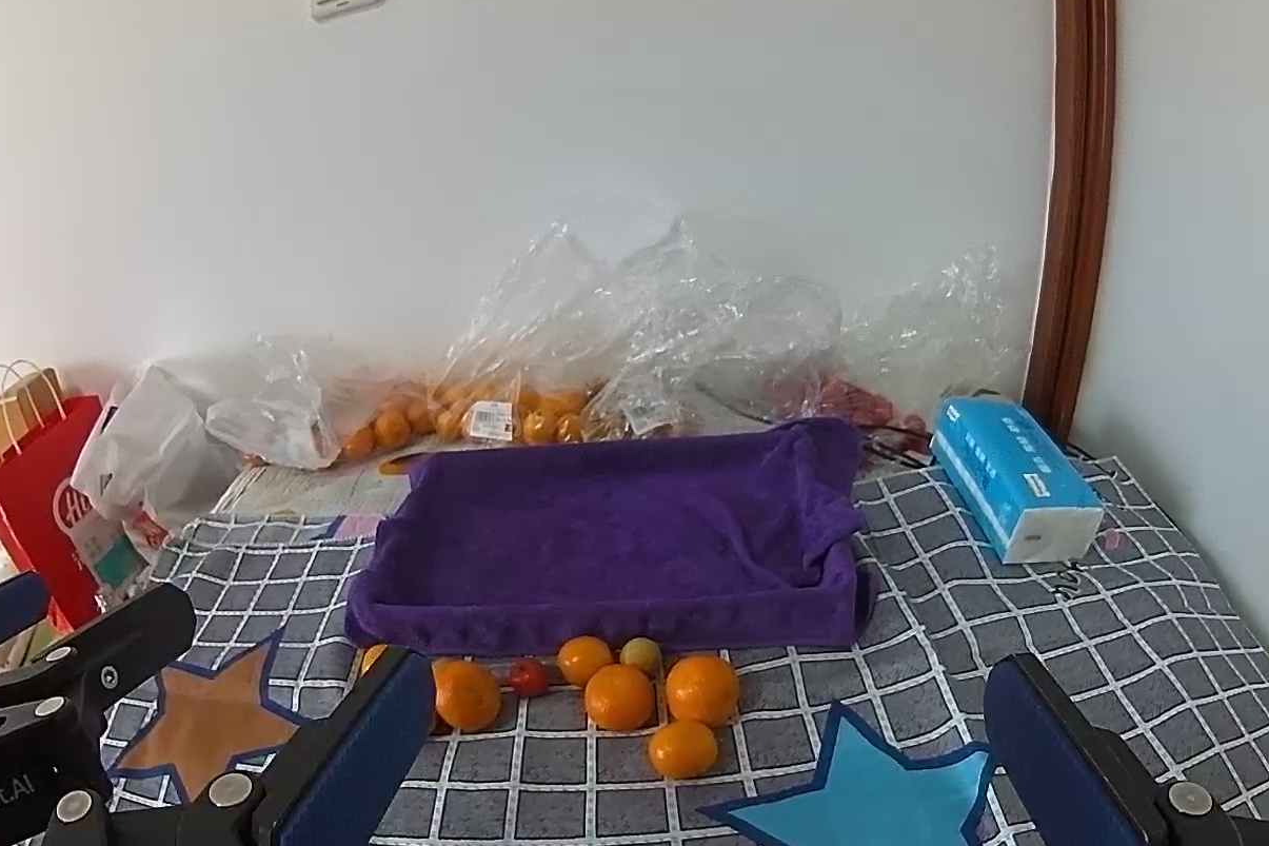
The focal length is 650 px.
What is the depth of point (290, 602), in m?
0.433
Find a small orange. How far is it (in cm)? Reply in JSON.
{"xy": [618, 695], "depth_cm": 34.6}
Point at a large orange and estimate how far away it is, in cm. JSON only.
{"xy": [466, 690], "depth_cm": 33.9}
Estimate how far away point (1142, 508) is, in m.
0.530
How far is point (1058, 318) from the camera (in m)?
0.684
